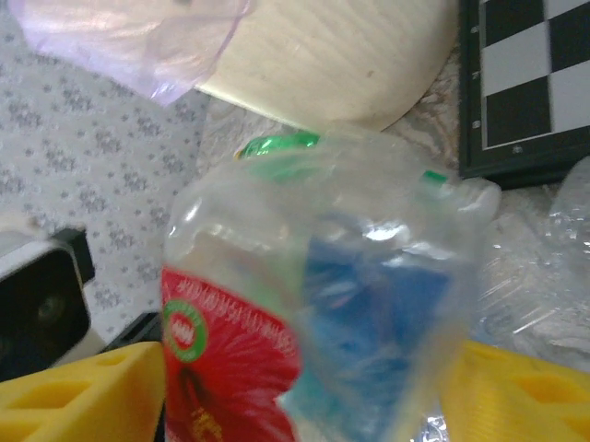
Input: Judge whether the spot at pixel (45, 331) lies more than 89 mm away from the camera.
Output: yep
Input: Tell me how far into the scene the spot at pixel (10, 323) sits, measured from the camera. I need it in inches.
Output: 4.1 in
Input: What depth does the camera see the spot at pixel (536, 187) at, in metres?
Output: 0.254 m
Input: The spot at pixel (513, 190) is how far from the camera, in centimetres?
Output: 26.5 cm
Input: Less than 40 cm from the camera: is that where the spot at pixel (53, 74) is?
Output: nope
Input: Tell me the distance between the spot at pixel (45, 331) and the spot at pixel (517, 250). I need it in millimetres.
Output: 271 mm
